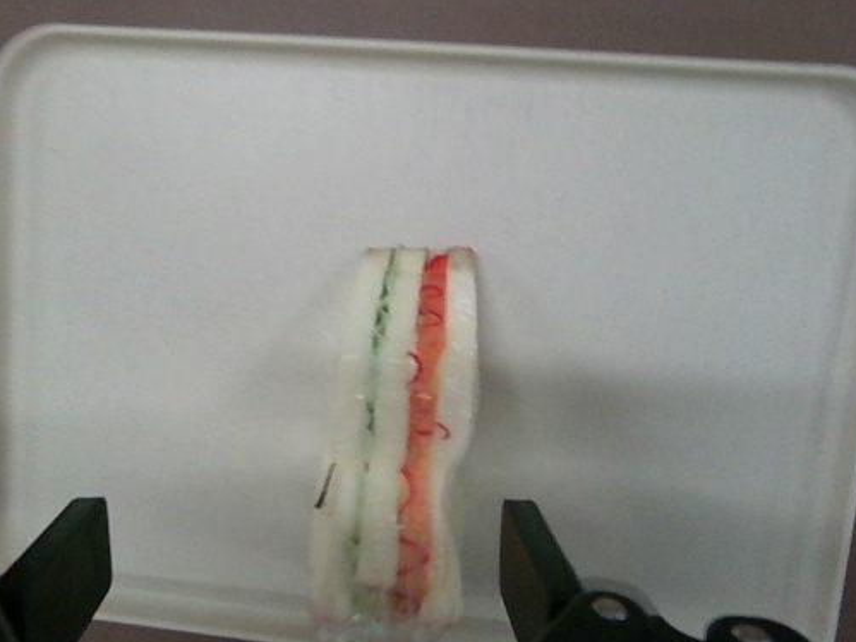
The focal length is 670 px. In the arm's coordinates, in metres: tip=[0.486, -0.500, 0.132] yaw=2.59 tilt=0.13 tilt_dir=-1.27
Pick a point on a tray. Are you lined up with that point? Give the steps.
Tray: pixel (681, 225)
Going straight down, the gripper lands at: (346, 422)
Offset right in the image ≈ 0.133 m
Offset up in the image ≈ 0.070 m
Image right, in the arm's axes = (cos(yaw), sin(yaw)) = (cos(2.59), sin(2.59)) = (-0.852, 0.524)
Image up, in the arm's axes = (-sin(yaw), cos(yaw)) = (-0.524, -0.852)
Move = offset right · image right + offset up · image up = 0.133 · (-0.852, 0.524) + 0.070 · (-0.524, -0.852) = (-0.150, 0.010) m
New position = tip + move = (0.486, -0.500) + (-0.150, 0.010) = (0.336, -0.490) m
Length of the move = √((-0.150)² + 0.010²) = 0.150 m
Lined up (within 0.02 m)? 0.150 ≥ 0.02, so no
